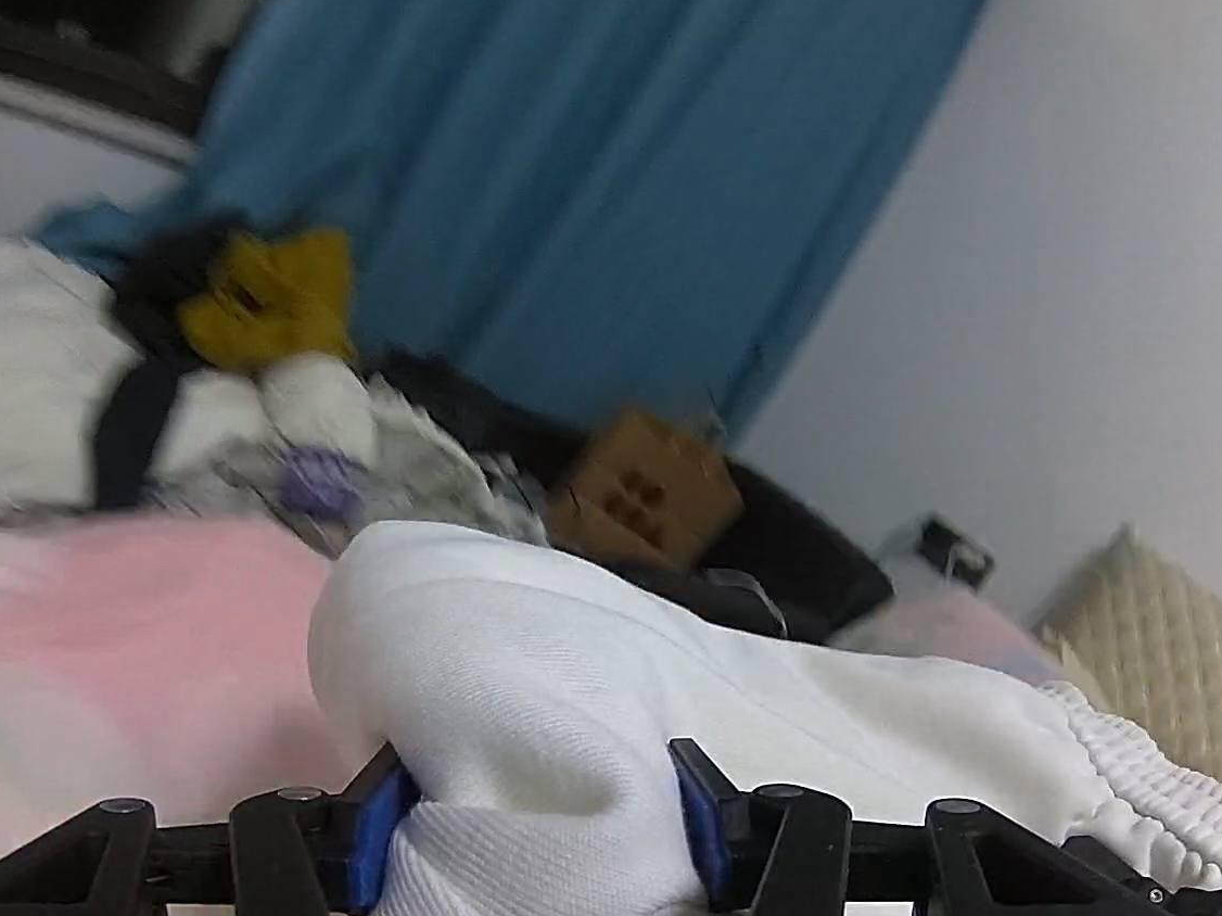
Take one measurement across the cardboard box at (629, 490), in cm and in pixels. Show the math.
True span ≈ 29.6 cm
Endpoints: (580, 458), (710, 544)
Span in pixels = √((710 − 580)² + (544 − 458)²) = 156 px
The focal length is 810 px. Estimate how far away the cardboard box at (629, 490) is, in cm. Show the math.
Distance from the camera = focal length × true span / span in pixels = 810 × 29.6 / 156 = 153.7 cm
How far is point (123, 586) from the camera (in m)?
0.429
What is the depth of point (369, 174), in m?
1.239
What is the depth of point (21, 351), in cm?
77.3
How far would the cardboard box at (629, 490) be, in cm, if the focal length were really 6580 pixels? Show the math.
Distance from the camera = focal length × true span / span in pixels = 6580 × 29.6 / 156 = 1248.5 cm
